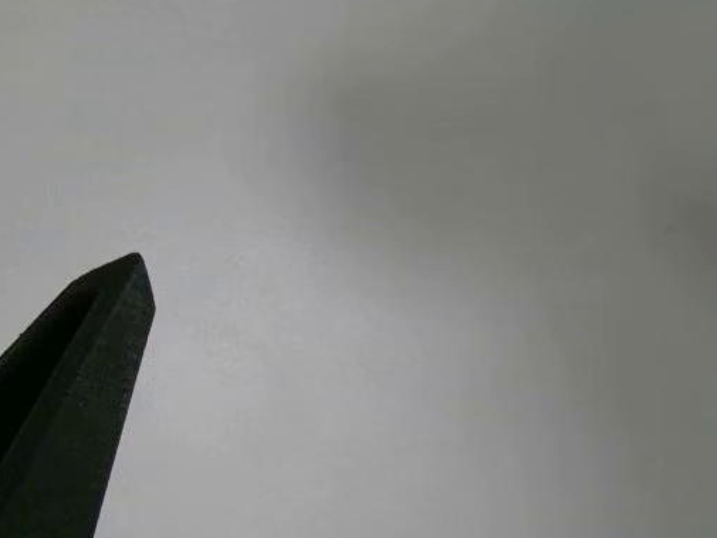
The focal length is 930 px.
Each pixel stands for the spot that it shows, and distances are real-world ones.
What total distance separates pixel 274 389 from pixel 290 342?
0.01 metres

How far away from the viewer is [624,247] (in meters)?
0.24

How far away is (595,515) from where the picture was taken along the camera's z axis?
0.834 ft

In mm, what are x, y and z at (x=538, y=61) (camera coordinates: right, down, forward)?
(47, -53, 239)

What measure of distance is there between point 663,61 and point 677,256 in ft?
0.17

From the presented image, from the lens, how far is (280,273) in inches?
9.72

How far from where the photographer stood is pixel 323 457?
25.3 cm

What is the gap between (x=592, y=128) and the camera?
0.24 meters

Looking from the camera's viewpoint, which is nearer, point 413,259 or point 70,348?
point 70,348

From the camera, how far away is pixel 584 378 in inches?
9.81

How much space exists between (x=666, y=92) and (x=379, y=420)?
116 mm

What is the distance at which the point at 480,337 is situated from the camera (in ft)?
0.81

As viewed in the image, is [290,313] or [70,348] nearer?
[70,348]

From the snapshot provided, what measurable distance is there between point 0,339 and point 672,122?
186mm

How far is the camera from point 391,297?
0.811 feet

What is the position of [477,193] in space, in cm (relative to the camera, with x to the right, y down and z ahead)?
(3.2, -2.0, 24.3)

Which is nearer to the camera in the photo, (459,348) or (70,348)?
(70,348)

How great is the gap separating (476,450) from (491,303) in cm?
4.2

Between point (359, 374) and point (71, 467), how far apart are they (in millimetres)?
155

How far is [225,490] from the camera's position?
0.26m

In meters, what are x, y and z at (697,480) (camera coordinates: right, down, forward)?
(0.097, 0.060, 0.253)
